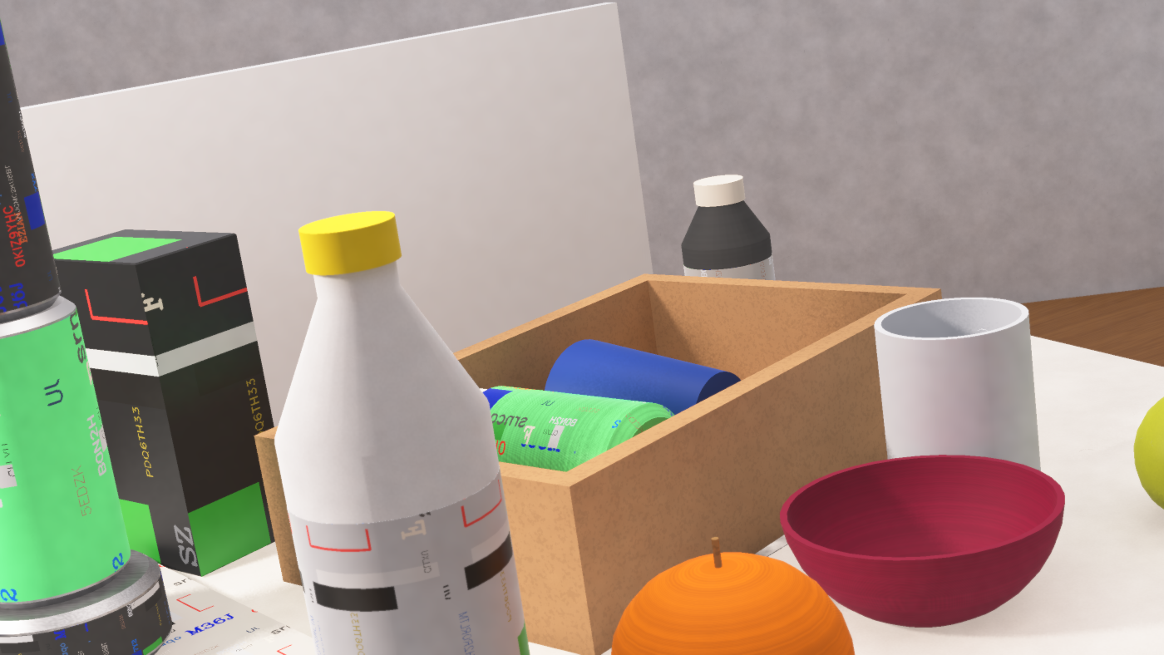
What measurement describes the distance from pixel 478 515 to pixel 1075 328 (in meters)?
2.768

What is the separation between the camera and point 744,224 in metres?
1.020

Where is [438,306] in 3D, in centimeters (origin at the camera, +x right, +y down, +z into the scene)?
(-11.8, -1.8, 140.5)

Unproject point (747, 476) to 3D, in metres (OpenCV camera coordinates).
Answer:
(0.075, 0.067, 0.769)

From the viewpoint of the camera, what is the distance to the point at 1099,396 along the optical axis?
3.021 ft

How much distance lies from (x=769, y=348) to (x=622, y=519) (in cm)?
28.0

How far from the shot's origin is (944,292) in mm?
3352

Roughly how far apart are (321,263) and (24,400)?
236 mm

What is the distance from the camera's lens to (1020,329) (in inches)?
29.12

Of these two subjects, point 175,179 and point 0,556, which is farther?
point 175,179

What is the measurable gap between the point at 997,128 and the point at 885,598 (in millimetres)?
2739

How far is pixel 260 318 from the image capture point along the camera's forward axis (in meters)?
1.337

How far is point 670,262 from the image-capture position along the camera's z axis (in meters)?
3.372

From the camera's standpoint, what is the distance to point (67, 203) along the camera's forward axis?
125.5 centimetres

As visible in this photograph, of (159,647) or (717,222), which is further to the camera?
(717,222)

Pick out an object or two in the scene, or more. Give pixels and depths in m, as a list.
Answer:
- bottle (392, 467): 0.511 m
- mug (959, 380): 0.734 m

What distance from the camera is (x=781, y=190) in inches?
130.75
